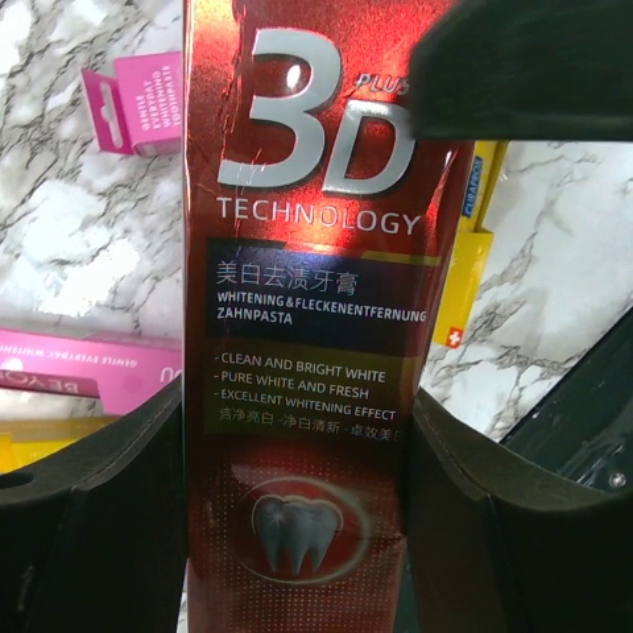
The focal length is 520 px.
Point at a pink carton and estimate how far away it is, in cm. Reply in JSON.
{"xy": [135, 104], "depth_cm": 22.0}
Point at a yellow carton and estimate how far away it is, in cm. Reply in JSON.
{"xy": [472, 244], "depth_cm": 25.9}
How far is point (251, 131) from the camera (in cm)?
9.6
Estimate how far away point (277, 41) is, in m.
0.091
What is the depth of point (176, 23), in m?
0.250
